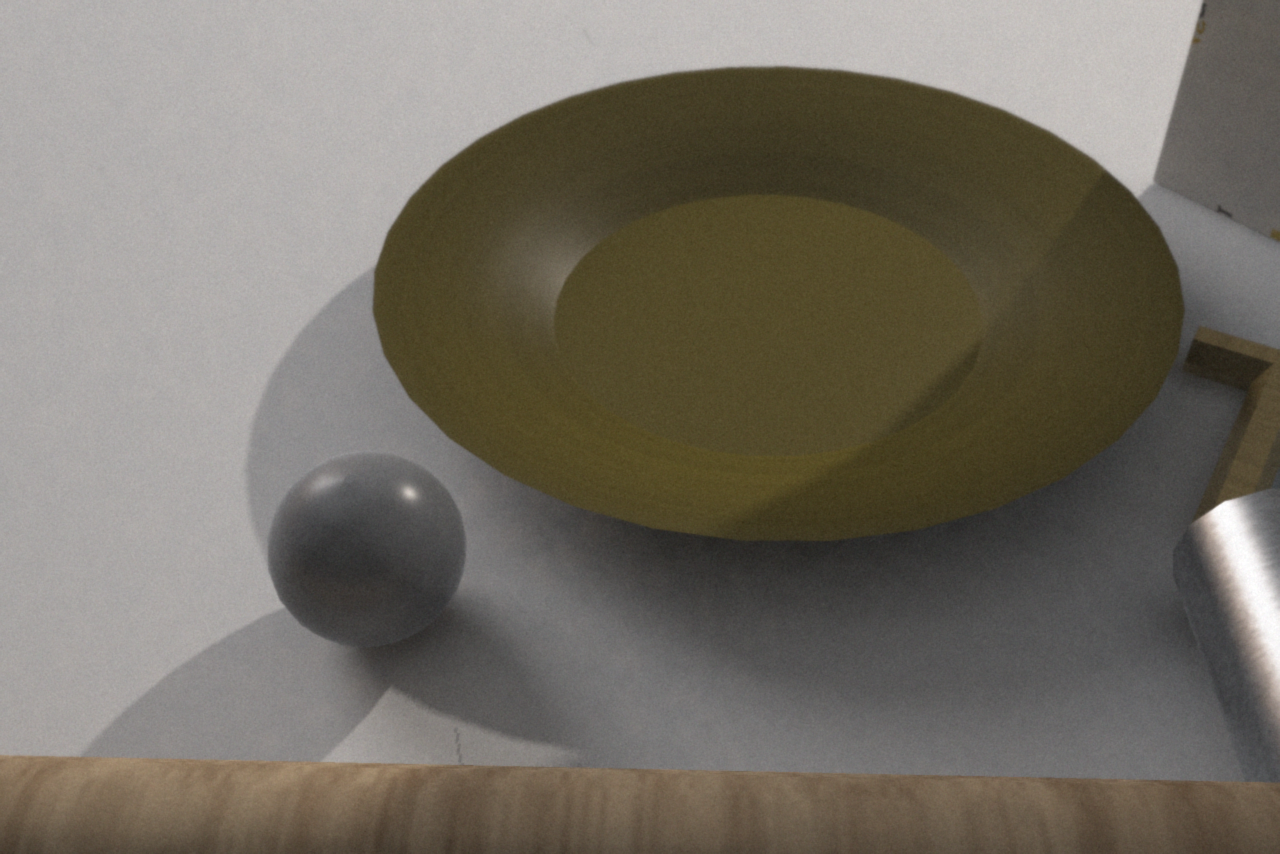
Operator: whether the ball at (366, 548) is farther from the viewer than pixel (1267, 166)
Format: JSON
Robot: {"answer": false}
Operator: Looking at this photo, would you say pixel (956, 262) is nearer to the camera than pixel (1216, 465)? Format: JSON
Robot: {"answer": false}
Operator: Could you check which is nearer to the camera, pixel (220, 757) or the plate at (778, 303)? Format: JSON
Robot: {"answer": "pixel (220, 757)"}
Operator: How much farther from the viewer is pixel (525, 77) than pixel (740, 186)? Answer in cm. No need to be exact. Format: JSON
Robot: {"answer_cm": 5}
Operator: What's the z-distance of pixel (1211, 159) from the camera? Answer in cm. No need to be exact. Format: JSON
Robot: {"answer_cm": 28}
